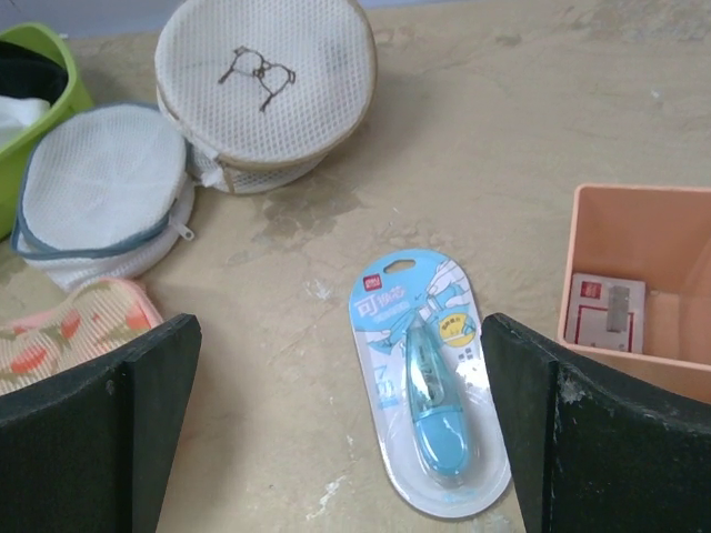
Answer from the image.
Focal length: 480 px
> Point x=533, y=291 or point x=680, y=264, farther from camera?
point x=533, y=291
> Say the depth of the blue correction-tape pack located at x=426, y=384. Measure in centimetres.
26.0
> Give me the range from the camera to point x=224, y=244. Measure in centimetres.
38.8
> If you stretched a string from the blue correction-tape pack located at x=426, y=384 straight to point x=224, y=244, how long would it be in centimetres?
20.9
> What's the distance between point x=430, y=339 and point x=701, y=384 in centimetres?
13.6
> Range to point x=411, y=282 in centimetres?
32.0
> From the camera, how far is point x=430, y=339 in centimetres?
28.3
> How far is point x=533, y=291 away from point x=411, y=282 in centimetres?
7.6
